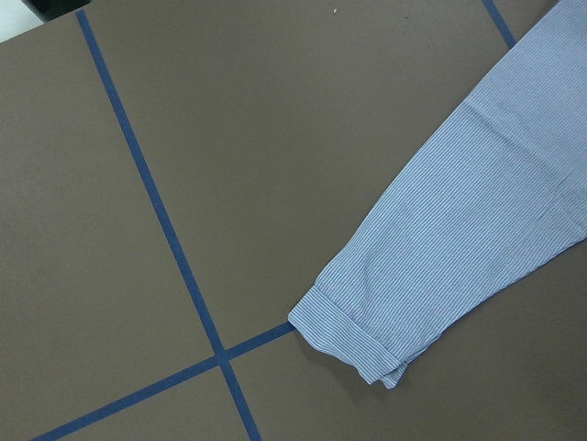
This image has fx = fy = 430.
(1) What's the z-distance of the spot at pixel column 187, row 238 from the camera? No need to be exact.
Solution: 17in
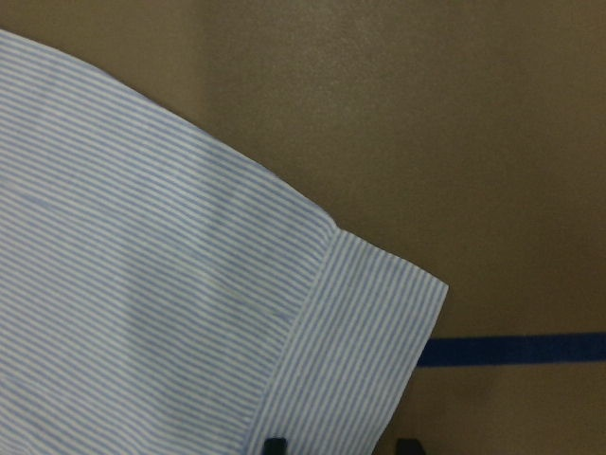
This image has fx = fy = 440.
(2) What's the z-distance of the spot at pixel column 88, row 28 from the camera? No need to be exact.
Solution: 6in
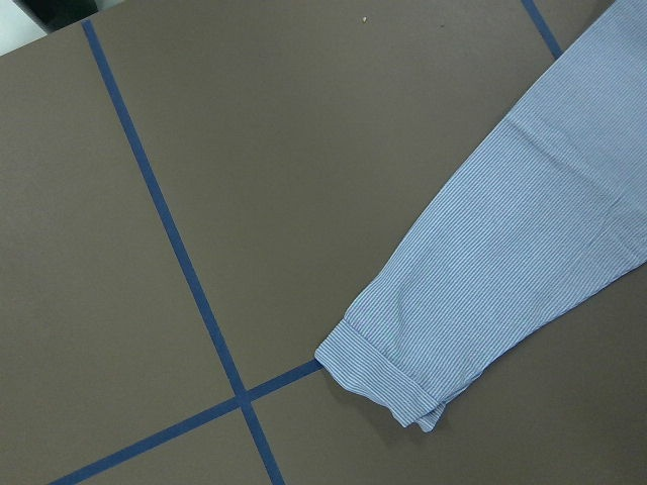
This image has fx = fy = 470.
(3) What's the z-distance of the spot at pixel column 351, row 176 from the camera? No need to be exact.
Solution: 17in
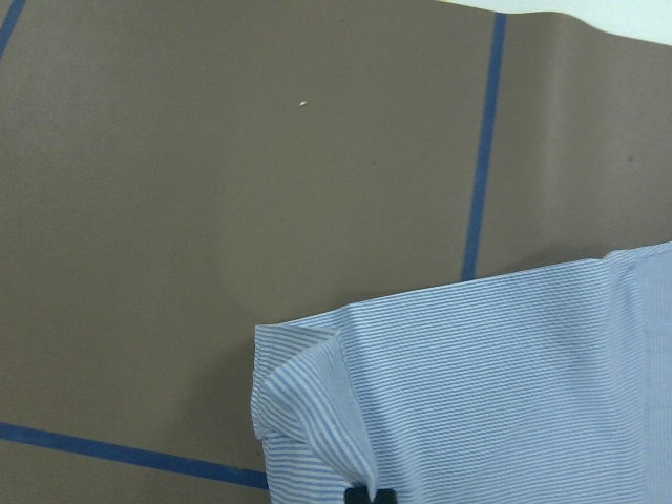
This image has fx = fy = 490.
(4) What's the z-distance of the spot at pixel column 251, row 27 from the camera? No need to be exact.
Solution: 16in
